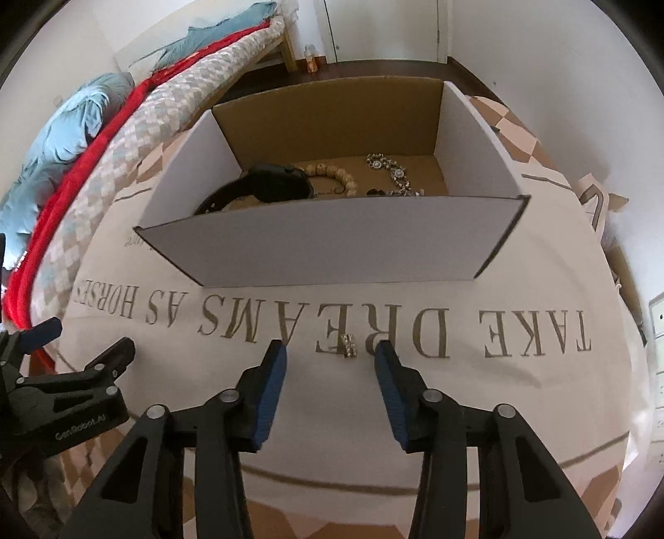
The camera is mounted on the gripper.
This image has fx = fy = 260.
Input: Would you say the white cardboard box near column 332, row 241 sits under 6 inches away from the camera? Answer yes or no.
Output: Yes
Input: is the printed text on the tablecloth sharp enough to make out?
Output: yes, mostly legible but upside down
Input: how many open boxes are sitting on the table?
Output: just one
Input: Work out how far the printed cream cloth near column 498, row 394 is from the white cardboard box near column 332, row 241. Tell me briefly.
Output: Close to 4.6 inches.
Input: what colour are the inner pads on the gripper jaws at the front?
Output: The inner pads are blue.
